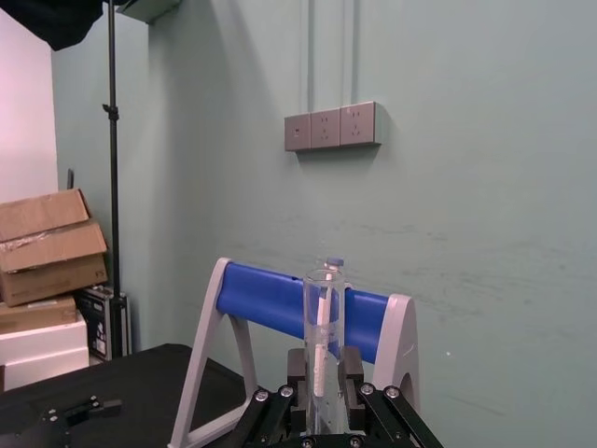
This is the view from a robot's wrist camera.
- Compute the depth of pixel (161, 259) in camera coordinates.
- 59.2 inches
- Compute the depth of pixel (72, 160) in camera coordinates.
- 85.6 inches
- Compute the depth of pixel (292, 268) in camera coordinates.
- 39.9 inches
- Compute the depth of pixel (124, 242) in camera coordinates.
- 68.2 inches
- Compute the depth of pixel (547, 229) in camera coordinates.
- 24.3 inches
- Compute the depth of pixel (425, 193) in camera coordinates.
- 29.7 inches
